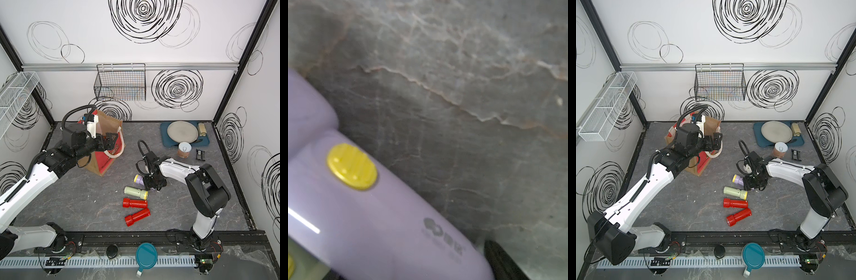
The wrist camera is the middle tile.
gripper tip distance to the lilac flashlight seen at <337, 195> (meters) = 0.061
